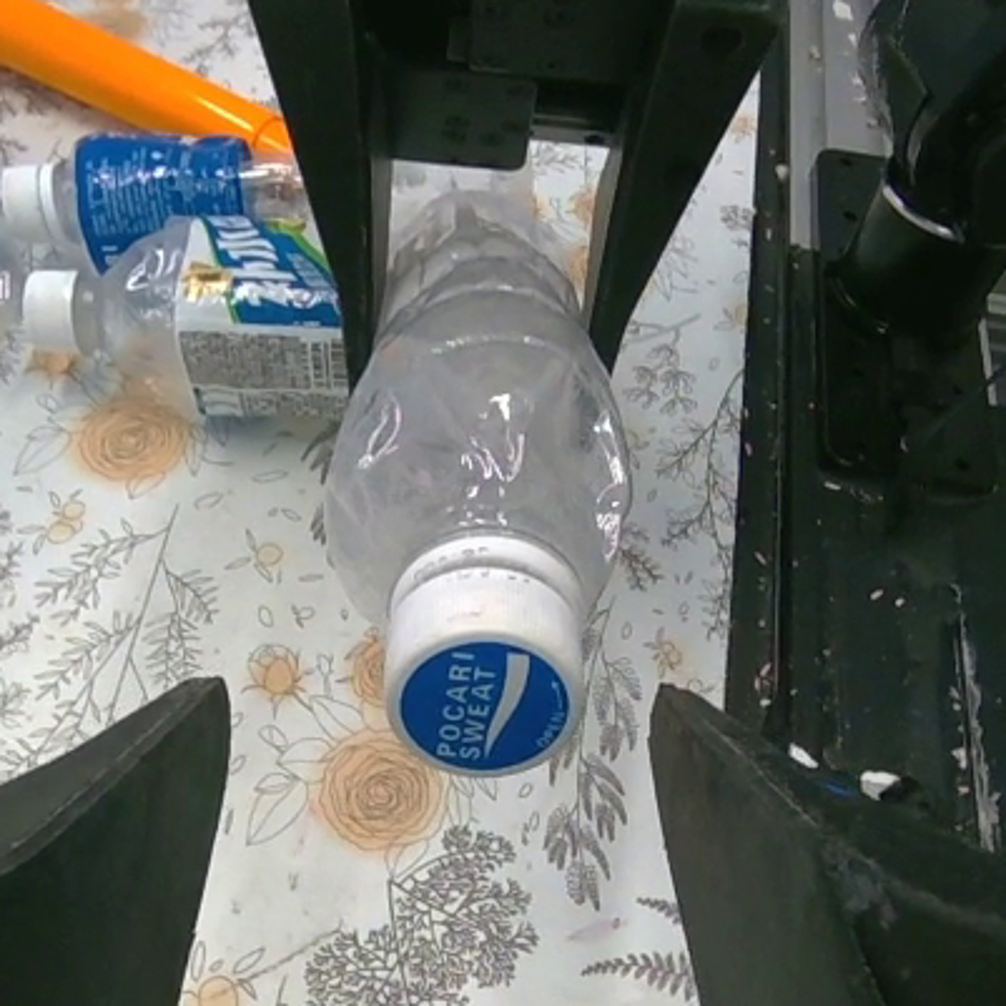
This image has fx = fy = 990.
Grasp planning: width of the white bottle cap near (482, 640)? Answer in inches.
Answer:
About 1.1 in.
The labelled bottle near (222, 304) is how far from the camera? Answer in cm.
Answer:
About 33.6 cm.
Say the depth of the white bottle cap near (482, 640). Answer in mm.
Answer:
About 135 mm.
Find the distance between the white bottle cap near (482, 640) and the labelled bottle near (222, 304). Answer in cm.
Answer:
About 24.1 cm.
